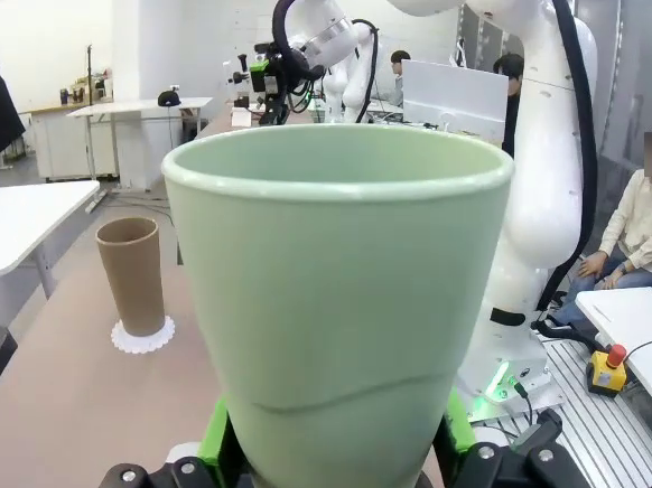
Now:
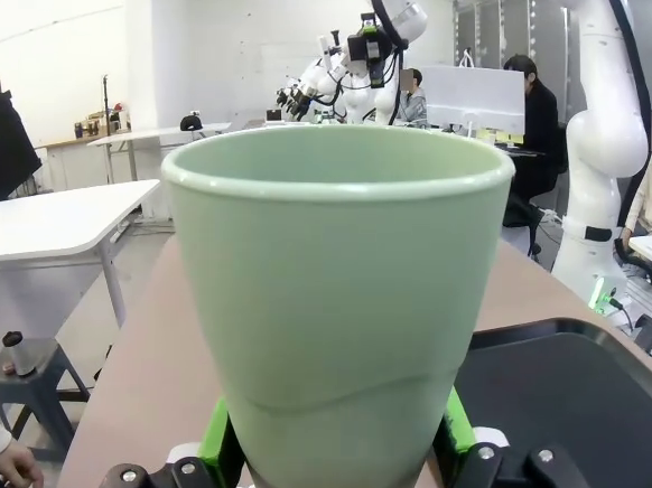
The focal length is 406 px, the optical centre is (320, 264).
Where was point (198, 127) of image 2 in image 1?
[176, 102]
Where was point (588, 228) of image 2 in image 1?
[495, 310]
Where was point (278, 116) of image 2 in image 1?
[246, 103]
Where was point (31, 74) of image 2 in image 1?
[24, 36]
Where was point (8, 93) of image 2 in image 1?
out of view
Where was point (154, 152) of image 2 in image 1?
[134, 124]
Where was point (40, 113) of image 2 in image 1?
[31, 75]
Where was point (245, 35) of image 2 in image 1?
[242, 5]
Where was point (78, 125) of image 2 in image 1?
[64, 92]
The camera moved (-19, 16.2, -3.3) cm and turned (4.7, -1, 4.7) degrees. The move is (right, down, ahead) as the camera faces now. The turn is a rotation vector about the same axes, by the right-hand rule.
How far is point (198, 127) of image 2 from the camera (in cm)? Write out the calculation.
Same point in image 1: (176, 102)
Lens distortion: too large to triangulate
Depth by eye ~ 276.4 cm
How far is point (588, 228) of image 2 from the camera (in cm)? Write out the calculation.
Same point in image 1: (495, 310)
Lens distortion: too large to triangulate
Depth by eye ~ 62.4 cm
